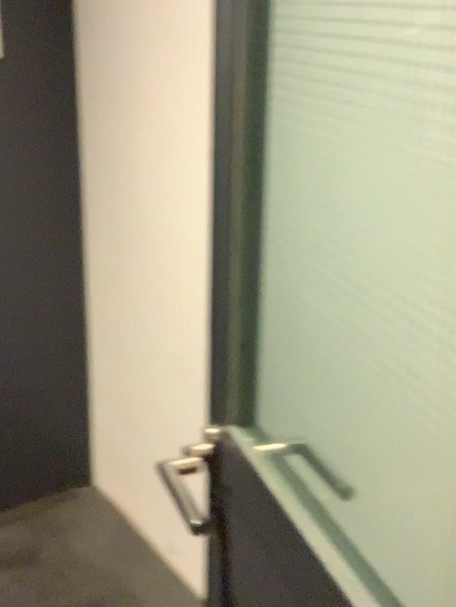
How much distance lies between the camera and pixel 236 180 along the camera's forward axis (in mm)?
944

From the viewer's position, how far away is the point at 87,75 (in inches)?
92.2

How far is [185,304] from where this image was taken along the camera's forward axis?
2.16 meters

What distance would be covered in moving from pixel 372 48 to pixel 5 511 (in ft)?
7.50

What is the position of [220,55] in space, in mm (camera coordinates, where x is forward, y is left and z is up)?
(915, 9, 273)

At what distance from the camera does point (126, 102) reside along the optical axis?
6.90 ft

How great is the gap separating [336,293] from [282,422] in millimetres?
227

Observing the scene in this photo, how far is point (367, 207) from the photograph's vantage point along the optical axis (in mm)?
705

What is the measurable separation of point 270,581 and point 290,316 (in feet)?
1.03

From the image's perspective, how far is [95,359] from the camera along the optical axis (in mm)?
2598

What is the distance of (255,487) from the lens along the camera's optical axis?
0.97 meters

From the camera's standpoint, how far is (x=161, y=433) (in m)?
2.35

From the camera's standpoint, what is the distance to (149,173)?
212 cm

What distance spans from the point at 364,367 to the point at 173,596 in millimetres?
1740

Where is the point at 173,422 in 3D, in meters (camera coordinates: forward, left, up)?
(2.29, 0.15, -0.32)

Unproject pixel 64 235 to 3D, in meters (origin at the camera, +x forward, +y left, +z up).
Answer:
(2.50, 0.49, 0.20)
